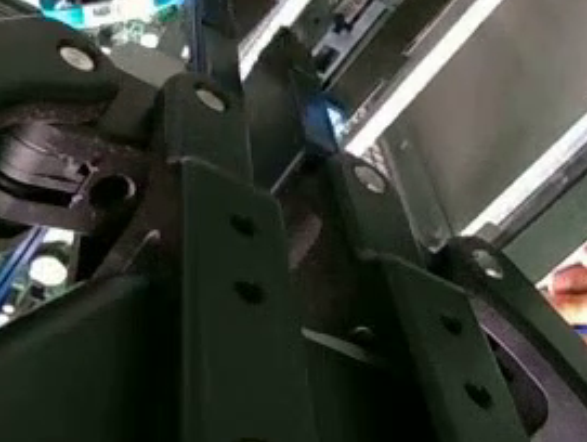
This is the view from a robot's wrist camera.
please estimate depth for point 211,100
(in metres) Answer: I'd say 0.117 m.
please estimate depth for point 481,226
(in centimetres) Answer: Its depth is about 25.1 cm.
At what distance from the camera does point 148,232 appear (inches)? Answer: It's about 3.9 in away.
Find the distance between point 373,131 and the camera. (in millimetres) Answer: 241 mm from the camera.
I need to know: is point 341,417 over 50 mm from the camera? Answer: Yes
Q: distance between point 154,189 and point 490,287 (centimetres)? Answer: Just about 4.8 cm.
